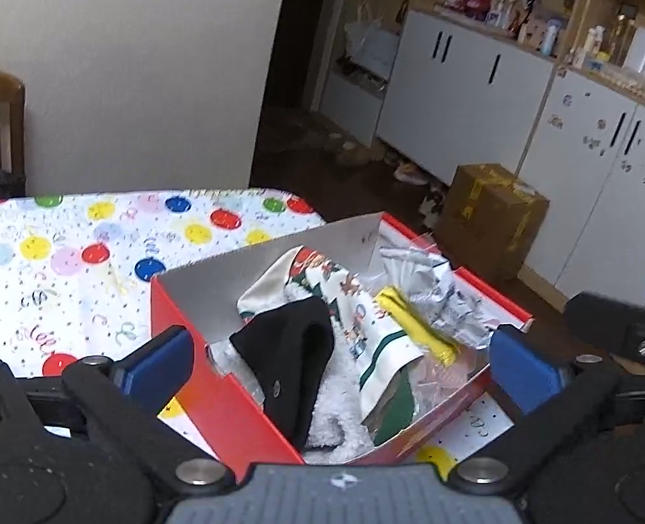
What depth would a depth sensor at the camera report for point (118, 205)? Tell me briefly.
61.1 centimeters.
What's the distance from my viewpoint to point (304, 2)? Tell me briefly.
About 279.3 centimeters.
Measure point (285, 241) to point (214, 372), straight line. Answer in a sentence.
I'd say 17.3 centimeters.
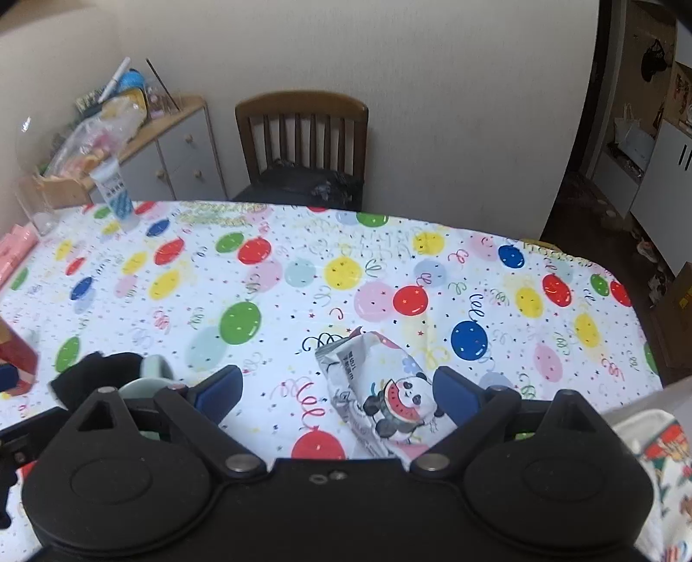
What depth would a depth sensor at the camera report for point (354, 46)? Tell me briefly.
72.5 centimeters.
What's the distance from my viewpoint to point (400, 506)? Tell me briefly.
About 4.6 centimeters.
Measure point (155, 429) to point (457, 317), straight line. Answer in a sentence.
I'd say 28.5 centimeters.
